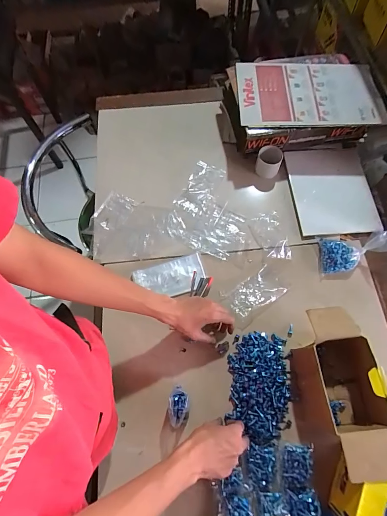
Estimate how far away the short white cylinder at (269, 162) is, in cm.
73.2
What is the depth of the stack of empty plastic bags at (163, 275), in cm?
65.5
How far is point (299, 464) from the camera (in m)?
0.509
